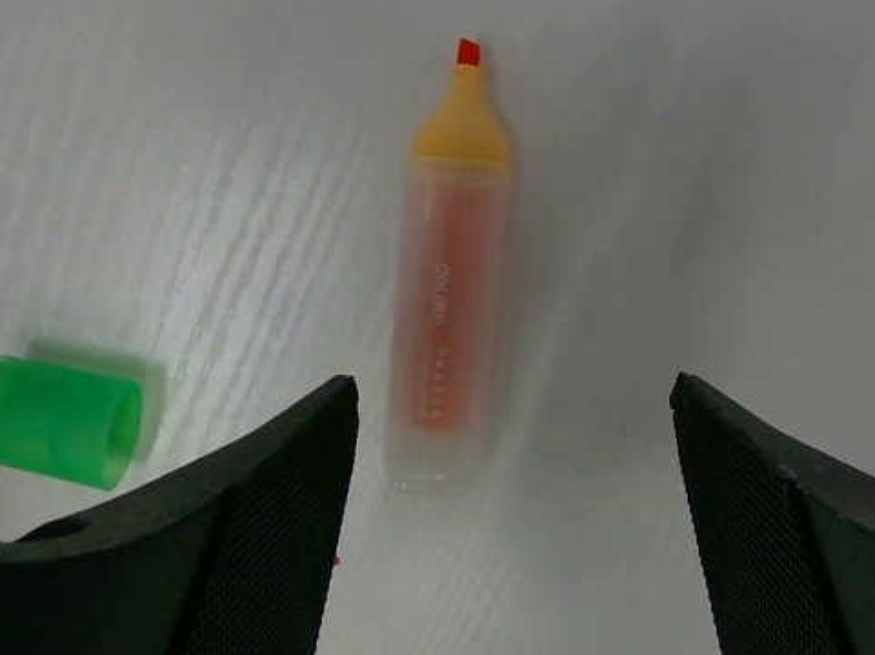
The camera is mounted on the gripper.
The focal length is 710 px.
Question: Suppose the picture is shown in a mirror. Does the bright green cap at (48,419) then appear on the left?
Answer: no

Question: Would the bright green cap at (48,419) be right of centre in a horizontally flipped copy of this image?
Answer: yes

